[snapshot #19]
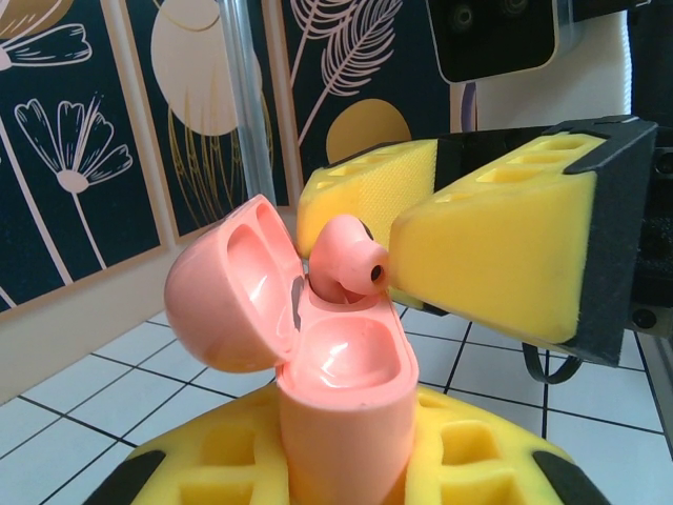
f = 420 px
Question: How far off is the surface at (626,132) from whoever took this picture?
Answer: 9.6 centimetres

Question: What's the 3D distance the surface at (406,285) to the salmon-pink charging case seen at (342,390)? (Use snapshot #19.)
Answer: 2.8 centimetres

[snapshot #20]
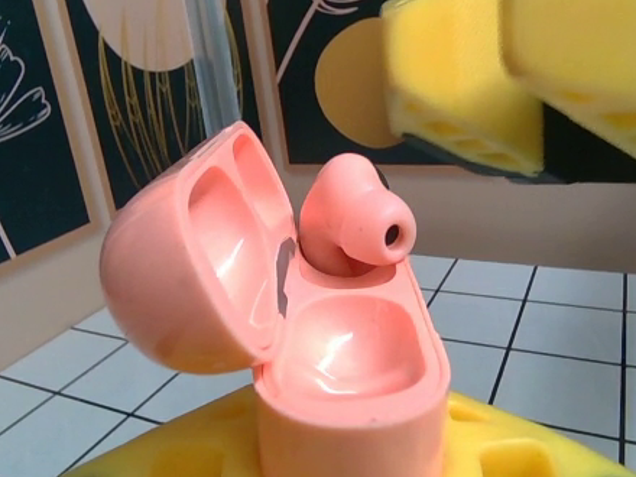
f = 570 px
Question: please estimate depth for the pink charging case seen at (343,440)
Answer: 5.6 centimetres

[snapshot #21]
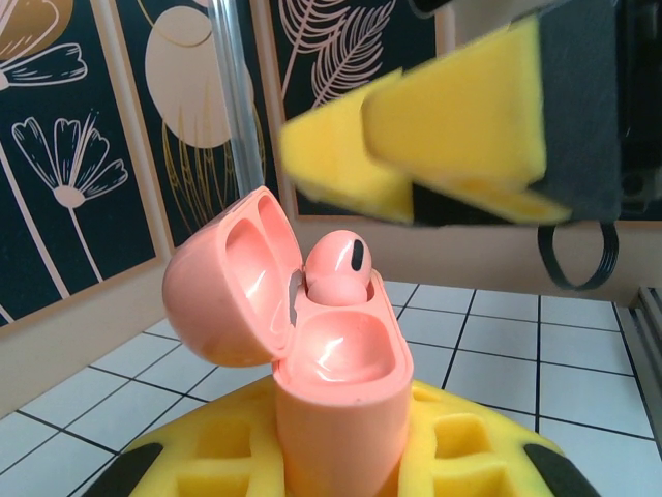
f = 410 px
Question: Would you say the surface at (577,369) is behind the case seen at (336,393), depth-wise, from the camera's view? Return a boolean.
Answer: true

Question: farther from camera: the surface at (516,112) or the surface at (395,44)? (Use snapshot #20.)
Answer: the surface at (516,112)

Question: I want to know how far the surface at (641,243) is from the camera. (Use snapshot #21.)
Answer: 63.5 centimetres

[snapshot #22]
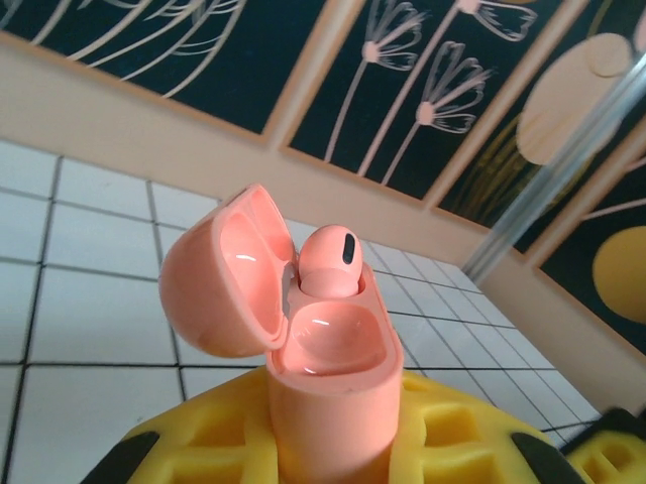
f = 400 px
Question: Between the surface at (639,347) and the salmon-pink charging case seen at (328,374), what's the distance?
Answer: 84.7 centimetres

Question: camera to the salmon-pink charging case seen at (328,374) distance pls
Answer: 6.4 centimetres

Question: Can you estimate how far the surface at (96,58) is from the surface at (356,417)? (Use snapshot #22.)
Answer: 49.5 centimetres

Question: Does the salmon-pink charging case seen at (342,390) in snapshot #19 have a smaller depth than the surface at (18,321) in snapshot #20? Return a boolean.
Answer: true

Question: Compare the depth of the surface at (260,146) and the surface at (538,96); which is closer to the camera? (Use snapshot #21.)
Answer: the surface at (538,96)

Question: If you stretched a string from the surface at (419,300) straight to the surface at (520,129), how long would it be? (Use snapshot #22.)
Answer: 38.6 centimetres

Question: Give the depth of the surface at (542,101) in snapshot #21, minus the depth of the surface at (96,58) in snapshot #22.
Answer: -34.1 centimetres

